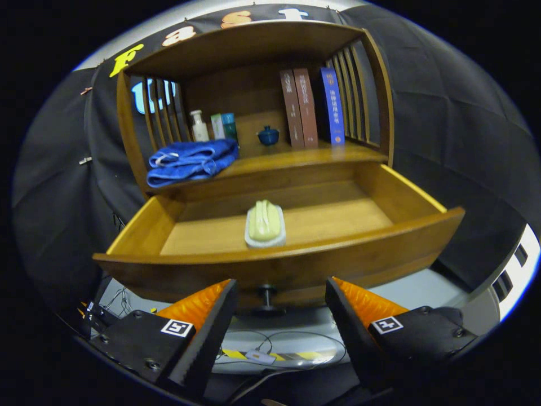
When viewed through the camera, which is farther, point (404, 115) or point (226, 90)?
point (404, 115)

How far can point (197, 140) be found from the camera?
20.04 inches

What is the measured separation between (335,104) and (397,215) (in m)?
0.34

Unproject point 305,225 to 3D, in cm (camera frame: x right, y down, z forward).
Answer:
(6.8, 5.0, 35.6)

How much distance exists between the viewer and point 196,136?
1.649 feet

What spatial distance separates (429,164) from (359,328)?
2.939 ft

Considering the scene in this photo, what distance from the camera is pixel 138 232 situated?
27.9 cm

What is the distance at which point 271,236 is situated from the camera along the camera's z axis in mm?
305

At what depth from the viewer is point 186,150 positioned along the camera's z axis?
383mm

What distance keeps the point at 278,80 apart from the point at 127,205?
128.2 centimetres

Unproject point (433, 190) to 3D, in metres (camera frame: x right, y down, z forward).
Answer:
(0.739, -0.079, 0.595)

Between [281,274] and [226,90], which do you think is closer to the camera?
[281,274]

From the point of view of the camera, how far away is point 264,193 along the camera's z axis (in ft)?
1.61

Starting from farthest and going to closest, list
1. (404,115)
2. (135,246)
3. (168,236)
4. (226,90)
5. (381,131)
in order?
(404,115) → (226,90) → (168,236) → (381,131) → (135,246)

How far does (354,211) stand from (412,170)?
64.2 cm

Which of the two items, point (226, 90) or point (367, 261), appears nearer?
point (367, 261)

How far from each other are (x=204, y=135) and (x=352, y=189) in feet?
1.53

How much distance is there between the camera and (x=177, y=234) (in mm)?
386

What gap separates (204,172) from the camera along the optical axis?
1.094 feet

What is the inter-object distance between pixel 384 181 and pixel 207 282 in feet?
1.17

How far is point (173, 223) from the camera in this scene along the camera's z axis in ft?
1.35

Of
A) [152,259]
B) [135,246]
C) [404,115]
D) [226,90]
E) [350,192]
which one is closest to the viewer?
[152,259]

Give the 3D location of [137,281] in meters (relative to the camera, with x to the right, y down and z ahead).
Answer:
(-0.190, 0.121, 0.185)
